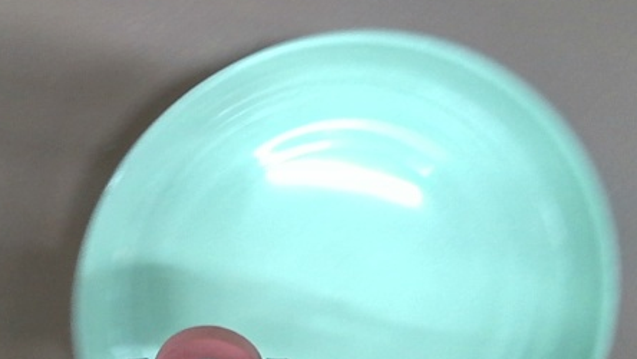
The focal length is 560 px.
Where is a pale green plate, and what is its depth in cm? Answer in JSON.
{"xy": [369, 203], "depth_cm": 21.7}
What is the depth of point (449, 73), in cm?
20.2
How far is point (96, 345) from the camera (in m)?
0.19
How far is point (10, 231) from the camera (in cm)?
20.6
